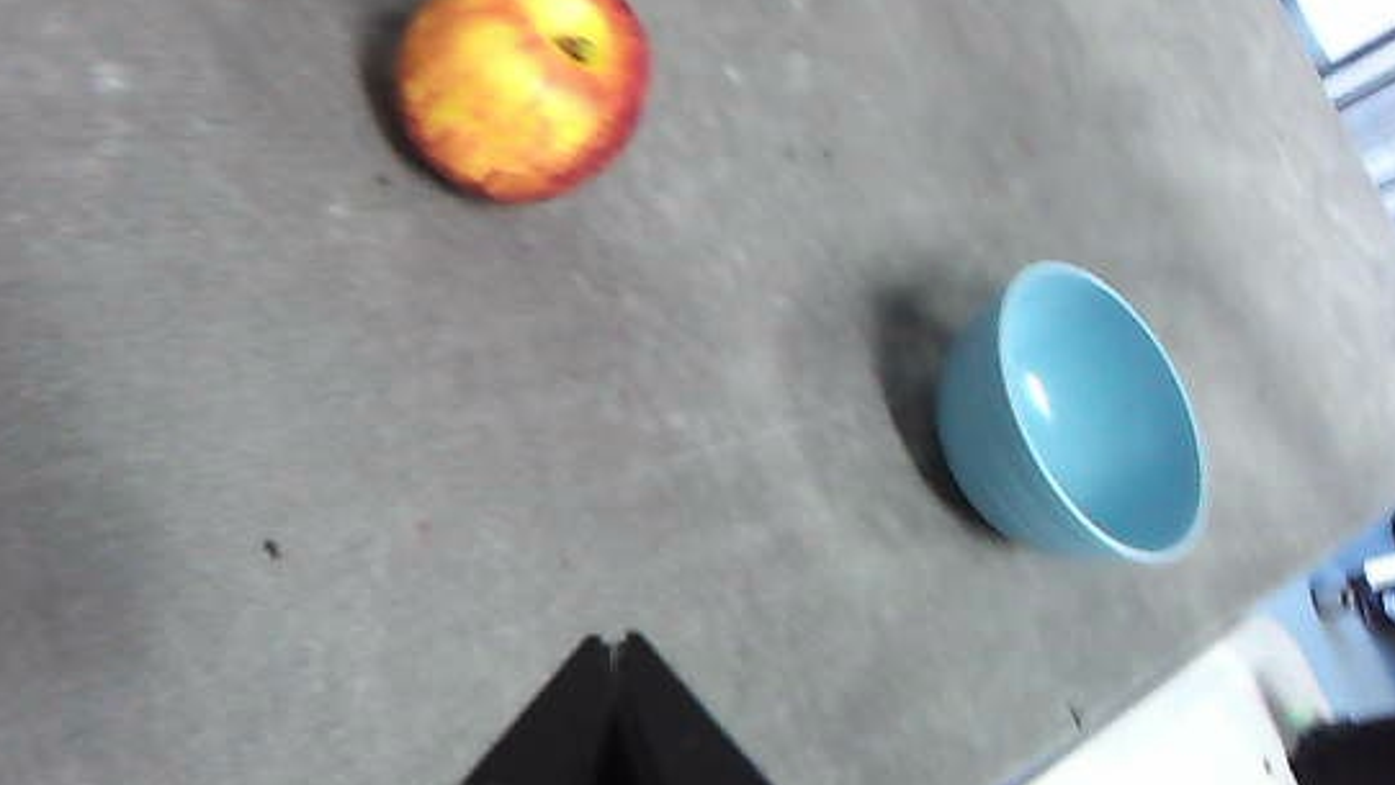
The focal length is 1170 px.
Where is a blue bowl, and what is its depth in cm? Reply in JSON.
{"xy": [1069, 428], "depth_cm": 50.6}
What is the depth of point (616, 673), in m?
0.109
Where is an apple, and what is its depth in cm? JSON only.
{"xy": [526, 50], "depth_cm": 33.0}
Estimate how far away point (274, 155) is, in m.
0.343
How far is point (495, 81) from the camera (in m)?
0.330
